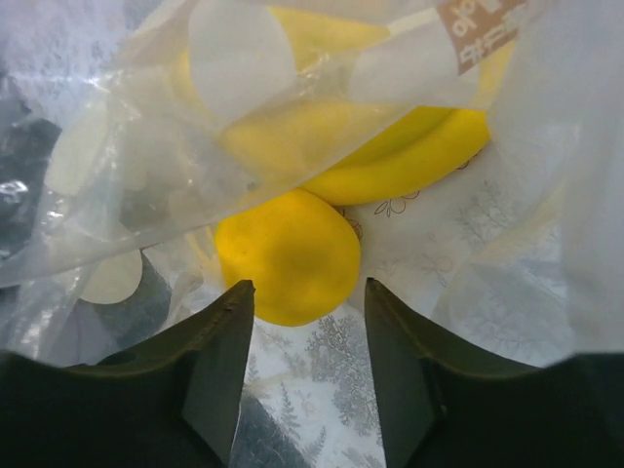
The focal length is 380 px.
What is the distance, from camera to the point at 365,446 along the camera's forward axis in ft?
0.784

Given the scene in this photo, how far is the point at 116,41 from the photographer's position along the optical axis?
0.331 m

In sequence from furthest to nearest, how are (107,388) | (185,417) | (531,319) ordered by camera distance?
(531,319) → (185,417) → (107,388)

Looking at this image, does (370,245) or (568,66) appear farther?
(370,245)

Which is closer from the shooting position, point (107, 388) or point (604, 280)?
point (107, 388)

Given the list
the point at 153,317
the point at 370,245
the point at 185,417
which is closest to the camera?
the point at 185,417

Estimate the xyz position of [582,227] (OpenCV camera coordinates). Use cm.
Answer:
(11.3, -0.4, 15.9)

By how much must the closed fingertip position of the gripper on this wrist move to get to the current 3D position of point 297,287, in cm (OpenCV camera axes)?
(-0.5, 0.2, 1.6)

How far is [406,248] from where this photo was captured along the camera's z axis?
0.674 feet

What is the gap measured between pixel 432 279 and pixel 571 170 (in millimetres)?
79

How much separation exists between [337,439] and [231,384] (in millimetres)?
174

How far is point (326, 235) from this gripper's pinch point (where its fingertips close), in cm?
2.7

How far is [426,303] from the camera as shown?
0.667 ft

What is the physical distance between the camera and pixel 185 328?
95mm

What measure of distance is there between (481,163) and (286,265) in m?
0.103

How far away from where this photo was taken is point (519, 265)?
6.89 inches

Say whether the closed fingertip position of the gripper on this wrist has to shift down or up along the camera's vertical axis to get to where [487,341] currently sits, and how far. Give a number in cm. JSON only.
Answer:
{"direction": "down", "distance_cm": 3.2}

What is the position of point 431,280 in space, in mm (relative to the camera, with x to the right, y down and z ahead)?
(62, 22, 200)

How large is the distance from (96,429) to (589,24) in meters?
0.201

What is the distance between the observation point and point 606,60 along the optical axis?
0.483 ft

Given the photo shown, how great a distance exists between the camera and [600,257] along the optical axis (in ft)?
0.515

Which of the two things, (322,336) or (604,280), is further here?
(322,336)

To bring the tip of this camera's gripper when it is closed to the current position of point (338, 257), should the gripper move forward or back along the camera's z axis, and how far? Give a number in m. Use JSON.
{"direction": "forward", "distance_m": 0.019}

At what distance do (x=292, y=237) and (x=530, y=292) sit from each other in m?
0.112

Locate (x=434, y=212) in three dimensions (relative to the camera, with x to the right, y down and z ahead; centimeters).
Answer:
(6.2, -1.3, 19.4)

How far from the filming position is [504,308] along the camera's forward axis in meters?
0.181

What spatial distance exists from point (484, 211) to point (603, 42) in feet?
0.256
